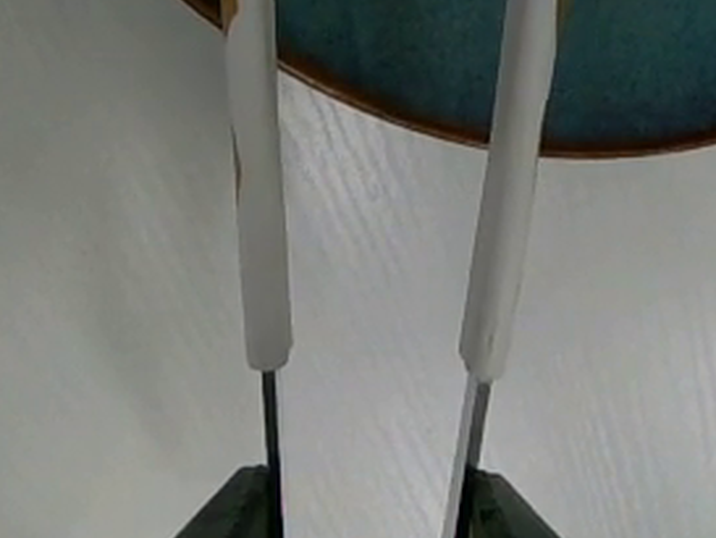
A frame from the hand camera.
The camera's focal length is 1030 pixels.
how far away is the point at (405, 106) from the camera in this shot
Approximately 158 mm.
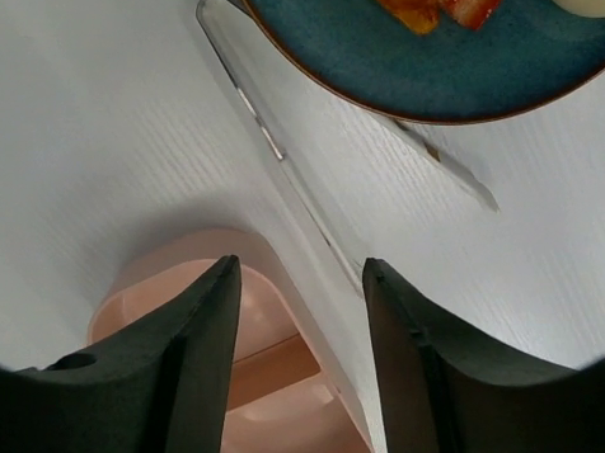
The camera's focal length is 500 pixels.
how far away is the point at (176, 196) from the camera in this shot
Approximately 258 mm.
